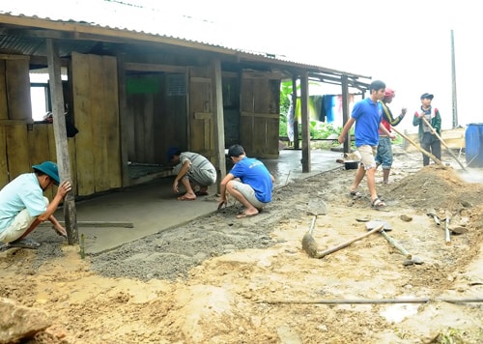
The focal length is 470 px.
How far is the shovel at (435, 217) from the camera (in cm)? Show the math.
Edges: (429, 209), (438, 226)
True size ≈ 28.1 cm
Size in pixels = √((438 - 429)² + (226 - 209)²) = 19 px
Depth = focal length · true size / size in pixels = 470 · 28.1 / 19 = 695.1 cm
